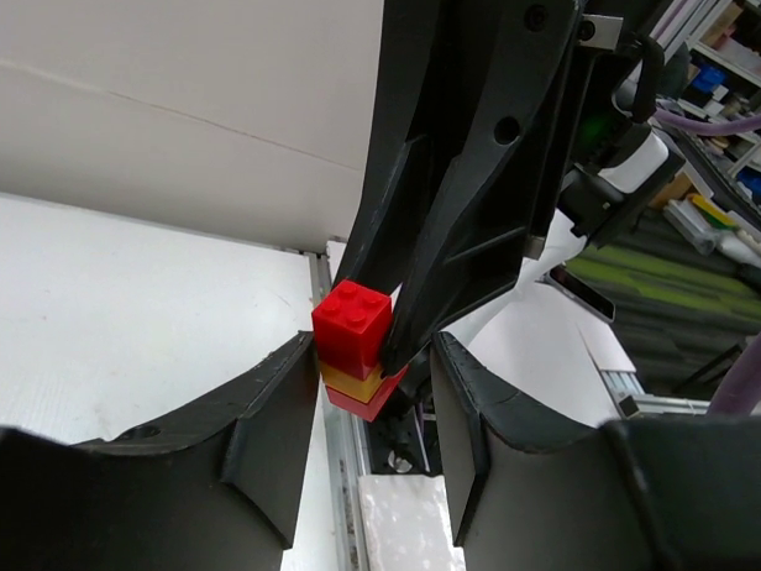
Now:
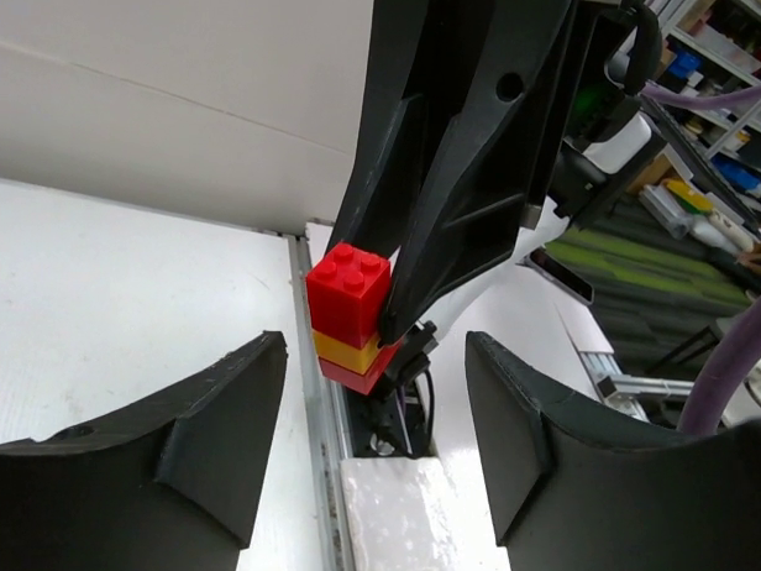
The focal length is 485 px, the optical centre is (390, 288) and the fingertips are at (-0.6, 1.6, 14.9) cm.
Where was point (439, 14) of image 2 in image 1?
[446, 59]
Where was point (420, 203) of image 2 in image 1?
[422, 239]
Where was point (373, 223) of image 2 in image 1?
[379, 256]
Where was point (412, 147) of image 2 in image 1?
[420, 182]
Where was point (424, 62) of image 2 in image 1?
[432, 103]
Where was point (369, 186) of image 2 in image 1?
[374, 224]
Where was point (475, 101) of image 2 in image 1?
[473, 144]
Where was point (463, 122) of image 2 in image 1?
[463, 164]
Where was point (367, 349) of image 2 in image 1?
[370, 380]
